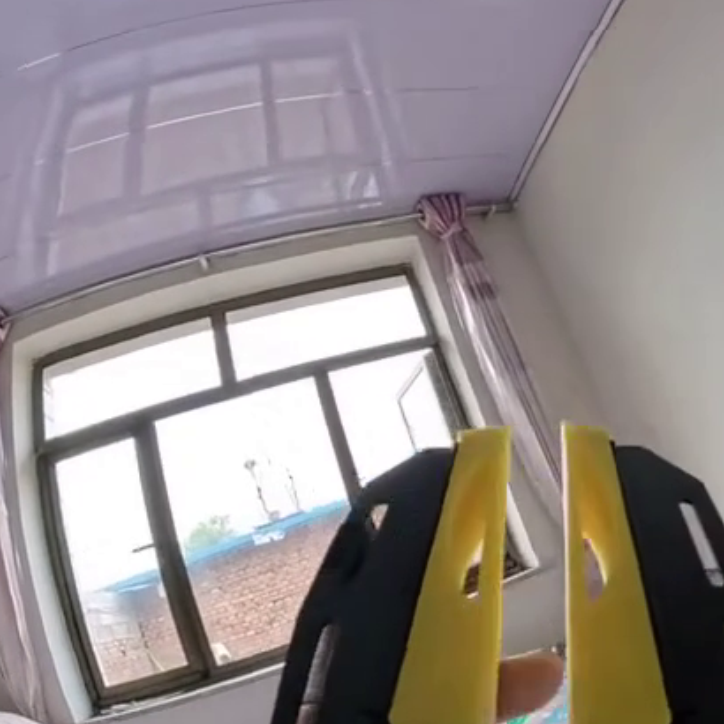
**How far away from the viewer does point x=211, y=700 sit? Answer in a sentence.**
The distance from the camera to point x=211, y=700 comes out to 1.6 m.

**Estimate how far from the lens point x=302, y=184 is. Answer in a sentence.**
Point x=302, y=184 is at a depth of 2.6 m.

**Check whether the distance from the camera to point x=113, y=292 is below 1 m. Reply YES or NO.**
NO.

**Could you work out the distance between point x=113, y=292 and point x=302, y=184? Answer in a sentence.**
Point x=113, y=292 and point x=302, y=184 are 1.2 m apart.

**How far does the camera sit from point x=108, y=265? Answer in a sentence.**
Point x=108, y=265 sits 2.6 m from the camera.

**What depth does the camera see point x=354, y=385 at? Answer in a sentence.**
Point x=354, y=385 lies at roughly 2.8 m from the camera.

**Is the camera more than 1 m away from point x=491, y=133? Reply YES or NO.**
YES.

